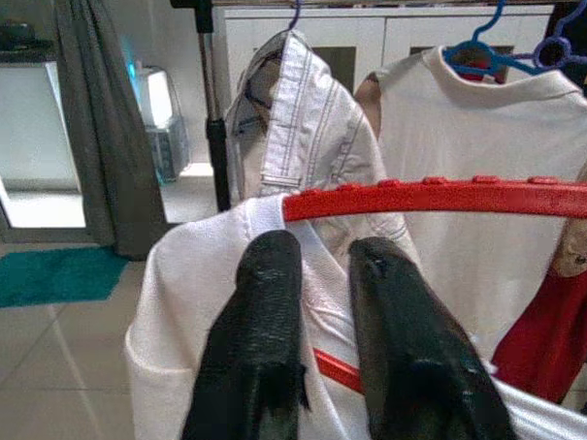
[request] How much distance separates the camera from the point at x=357, y=192? [centimeters]
[reply] 10.5cm
[request] How far are the point at x=458, y=191 and the point at x=83, y=17 from each other? [centimeters]
[reply] 135.1cm
[request] Where along the depth axis is the point at x=140, y=321, counting from the camera? [centimeters]
[reply] 12.7cm
[request] distance the point at x=299, y=67 and the point at x=140, y=321
[centimeters]
[reply] 44.1cm
